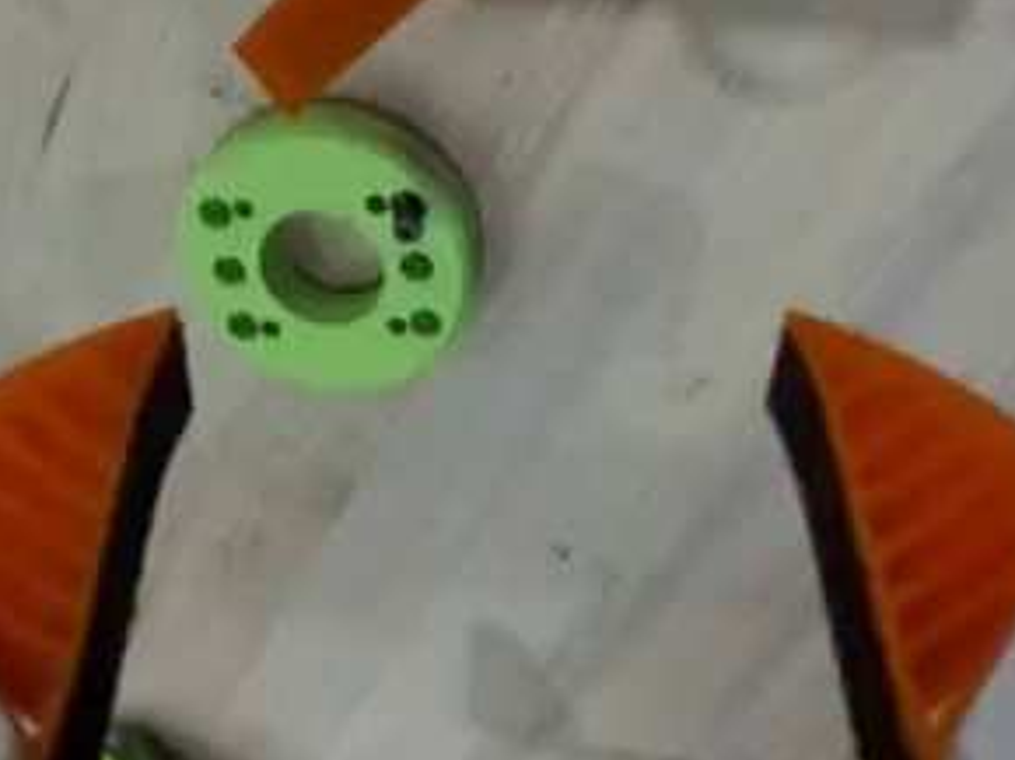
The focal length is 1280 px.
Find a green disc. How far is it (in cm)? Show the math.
Position in the image: (320, 176)
Edges: (180, 245), (477, 245)
Apparent size = 477 - 180 = 297 px
True size ≈ 8.8 cm
Depth = focal length · true size / apparent size = 1280 · 8.8 / 297 = 37.9 cm
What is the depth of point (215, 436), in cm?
43.8
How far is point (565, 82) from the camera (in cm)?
35.2
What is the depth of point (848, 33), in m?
0.33
